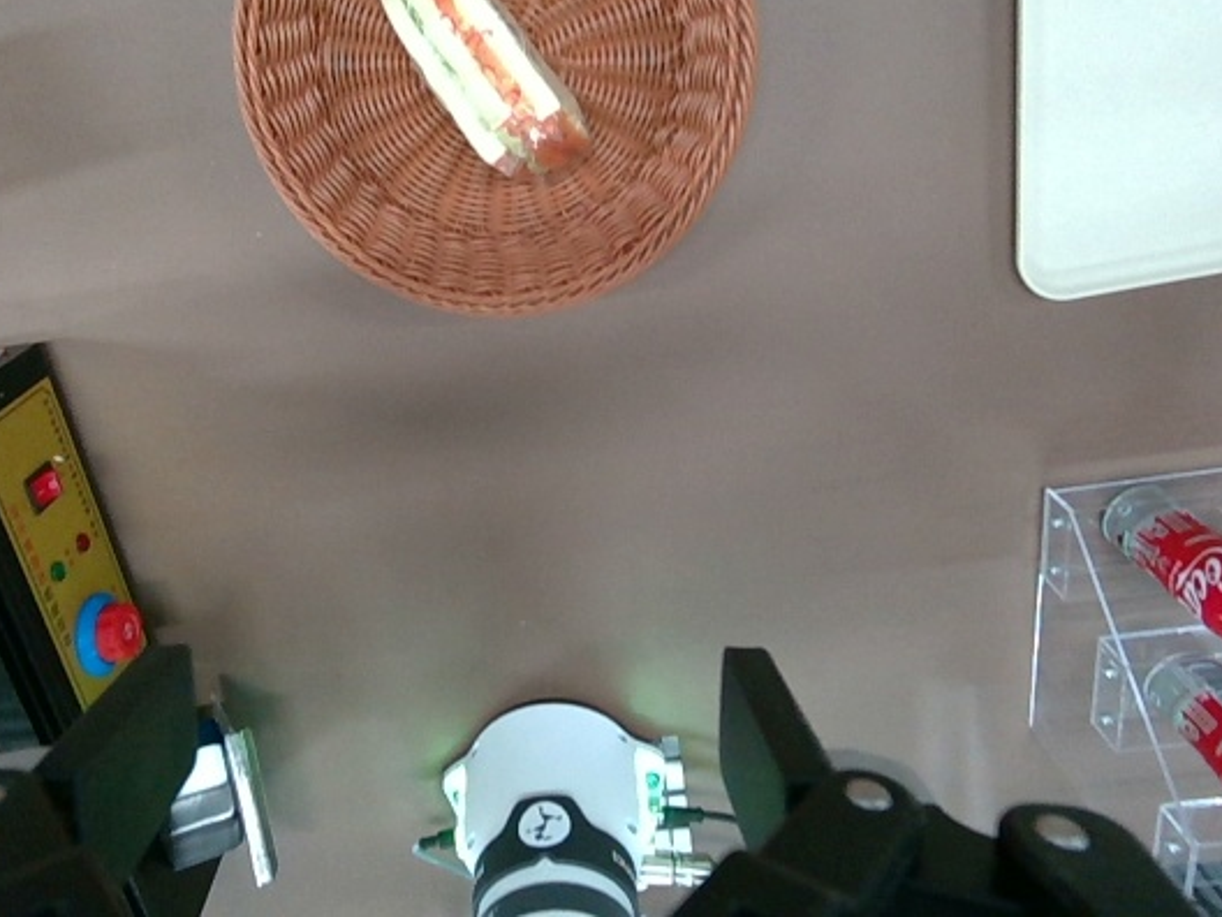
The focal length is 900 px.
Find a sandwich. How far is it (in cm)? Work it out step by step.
Pixel: (480, 59)
Edge pixels: (435, 93), (517, 29)
Size in the image = √((517 - 435)² + (93 - 29)²) = 104 px
Actual size ≈ 5.3 cm
Distance = focal length × actual size / size in the image = 900 × 5.3 / 104 = 45.9 cm
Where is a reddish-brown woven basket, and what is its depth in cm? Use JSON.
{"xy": [341, 156], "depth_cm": 56.1}
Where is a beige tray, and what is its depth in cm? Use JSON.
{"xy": [1153, 63], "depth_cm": 54.6}
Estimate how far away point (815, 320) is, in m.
0.61
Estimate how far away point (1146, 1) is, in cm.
53.4
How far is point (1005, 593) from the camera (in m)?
0.70
